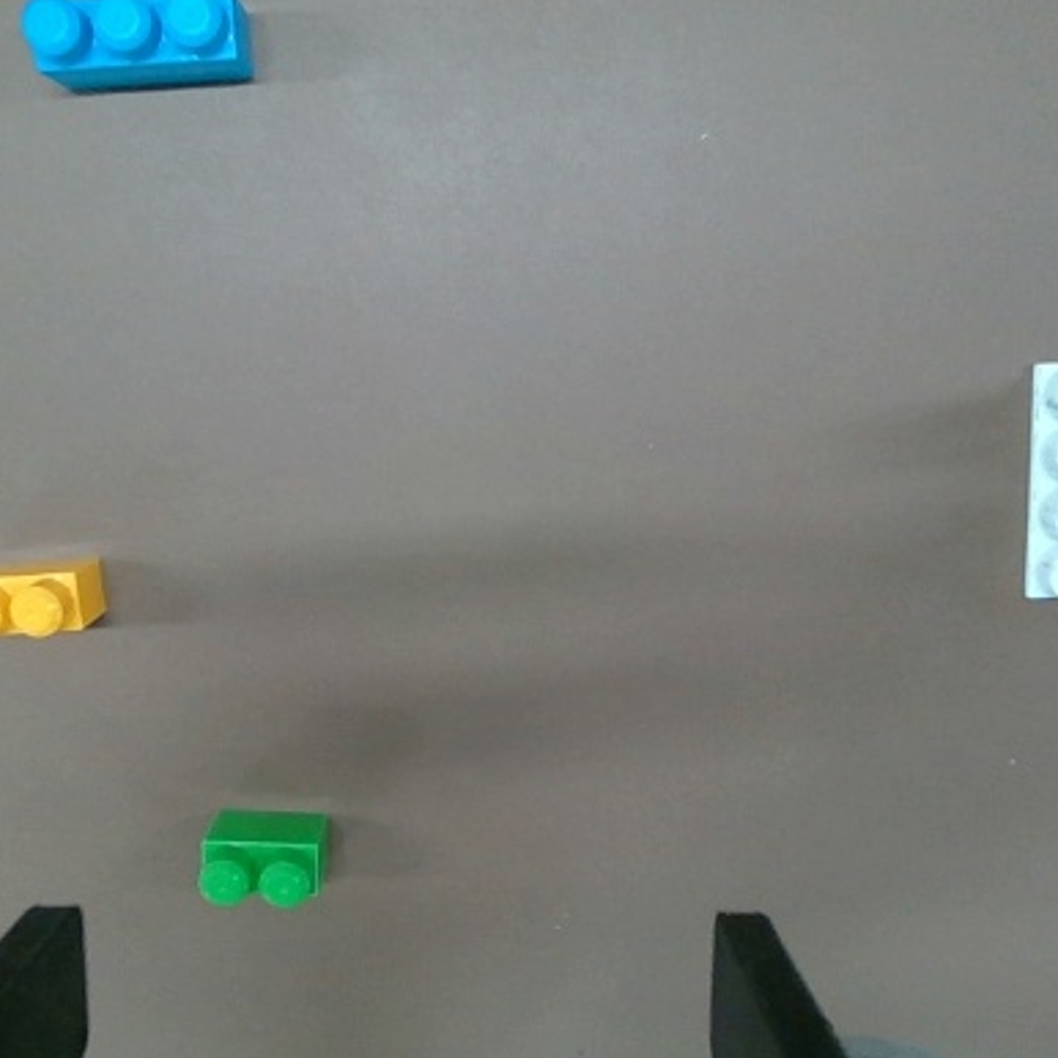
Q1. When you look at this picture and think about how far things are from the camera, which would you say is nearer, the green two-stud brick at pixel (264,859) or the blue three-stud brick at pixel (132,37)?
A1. blue three-stud brick

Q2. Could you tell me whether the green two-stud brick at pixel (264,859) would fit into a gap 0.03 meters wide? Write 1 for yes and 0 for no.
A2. 0

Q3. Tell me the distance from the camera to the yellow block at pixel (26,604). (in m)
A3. 0.526

